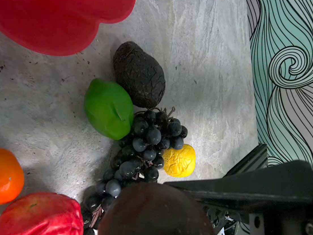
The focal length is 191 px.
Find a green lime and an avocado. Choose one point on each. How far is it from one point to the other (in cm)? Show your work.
Green lime: at (108, 108), depth: about 20.1 cm
Avocado: at (139, 73), depth: about 22.2 cm
Difference in the image plane: about 5.2 cm
Depth difference = 22.2 - 20.1 = 2.1 cm
Distance = sqrt(difference in the image plane^2 + depth difference^2) = sqrt(5.2^2 + 2.1^2) = 5.6 cm
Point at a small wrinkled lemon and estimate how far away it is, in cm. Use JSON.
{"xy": [179, 160], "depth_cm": 28.5}
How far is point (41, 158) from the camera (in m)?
0.199
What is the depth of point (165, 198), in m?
0.087
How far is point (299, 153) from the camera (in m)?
0.613
